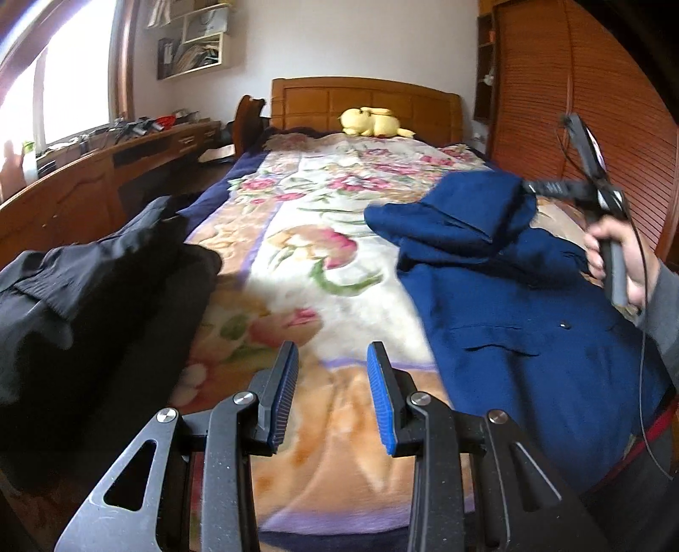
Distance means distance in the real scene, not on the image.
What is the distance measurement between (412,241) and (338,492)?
353mm

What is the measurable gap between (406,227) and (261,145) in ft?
3.912

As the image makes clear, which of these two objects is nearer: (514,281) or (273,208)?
(514,281)

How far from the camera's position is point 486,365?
0.670 ft

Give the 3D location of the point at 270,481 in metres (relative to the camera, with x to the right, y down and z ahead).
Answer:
(-0.040, 0.124, 0.129)

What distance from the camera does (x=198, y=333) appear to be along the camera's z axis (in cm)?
26.2

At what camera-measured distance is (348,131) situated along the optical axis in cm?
142.6

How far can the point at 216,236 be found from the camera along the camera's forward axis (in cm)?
45.4

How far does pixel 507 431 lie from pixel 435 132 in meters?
2.042

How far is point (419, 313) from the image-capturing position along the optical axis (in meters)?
0.296

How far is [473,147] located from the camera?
1.661 meters

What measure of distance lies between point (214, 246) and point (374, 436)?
39.9cm

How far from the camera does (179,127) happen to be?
3.722ft

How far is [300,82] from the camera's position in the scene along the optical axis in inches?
55.35

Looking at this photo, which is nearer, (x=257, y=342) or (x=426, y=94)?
(x=257, y=342)

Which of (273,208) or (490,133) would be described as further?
(490,133)

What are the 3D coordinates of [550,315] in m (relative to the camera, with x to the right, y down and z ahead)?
(0.319, 0.045, 0.288)
